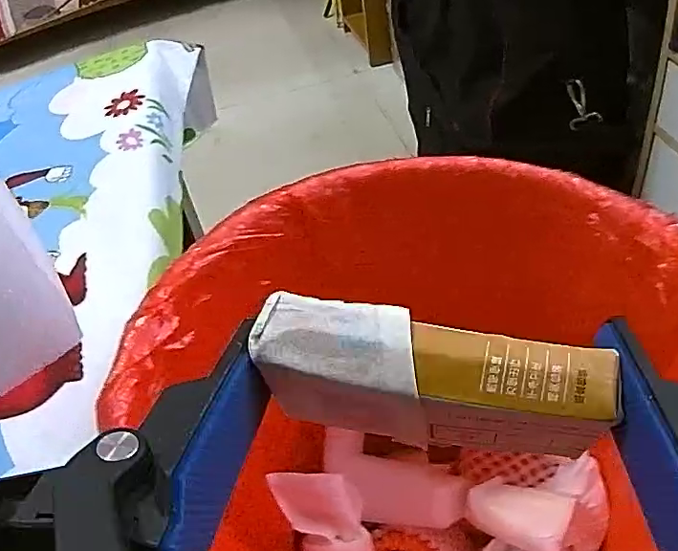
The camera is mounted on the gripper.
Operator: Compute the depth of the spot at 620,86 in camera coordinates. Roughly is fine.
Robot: 672 mm.
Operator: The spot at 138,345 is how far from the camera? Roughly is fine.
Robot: 243 mm.
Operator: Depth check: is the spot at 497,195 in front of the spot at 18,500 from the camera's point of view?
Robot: No.
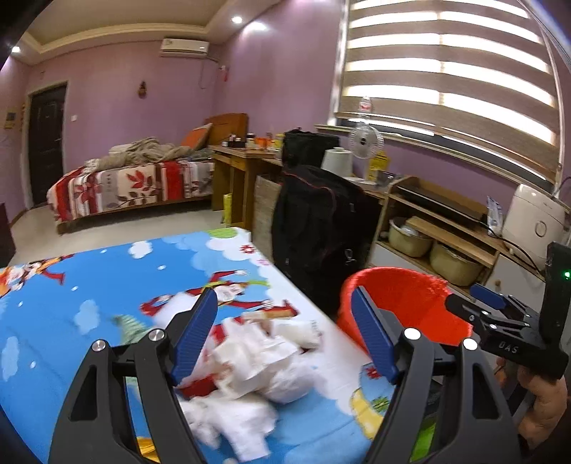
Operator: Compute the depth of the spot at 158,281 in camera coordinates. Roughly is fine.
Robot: 361 mm.
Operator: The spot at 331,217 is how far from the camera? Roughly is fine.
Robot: 839 mm.
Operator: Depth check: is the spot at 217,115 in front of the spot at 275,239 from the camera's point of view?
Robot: No.
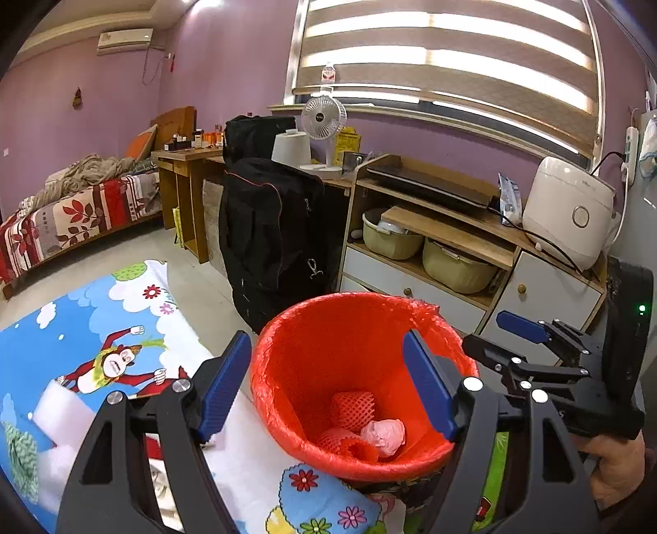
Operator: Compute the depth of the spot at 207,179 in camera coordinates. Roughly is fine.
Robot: 1254 mm.
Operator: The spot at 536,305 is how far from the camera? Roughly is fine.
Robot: 463 mm.
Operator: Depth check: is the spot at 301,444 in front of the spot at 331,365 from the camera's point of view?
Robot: Yes.
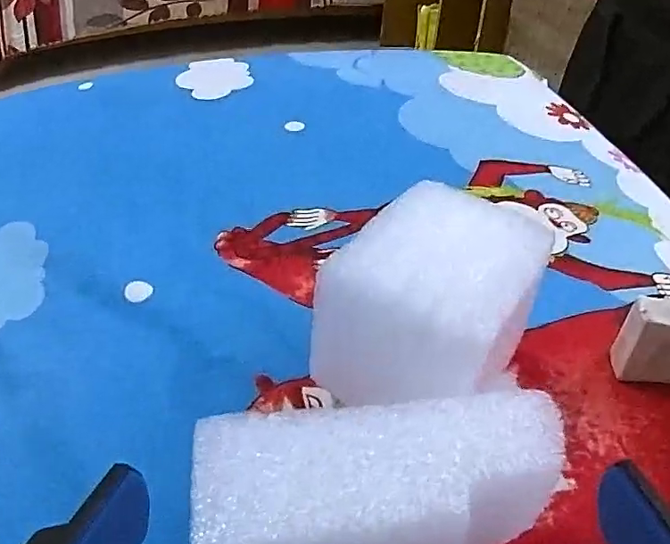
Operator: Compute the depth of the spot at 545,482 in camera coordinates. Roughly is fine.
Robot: 116 mm.
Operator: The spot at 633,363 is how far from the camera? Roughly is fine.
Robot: 188 mm.
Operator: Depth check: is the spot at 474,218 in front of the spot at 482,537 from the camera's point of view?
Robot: No.
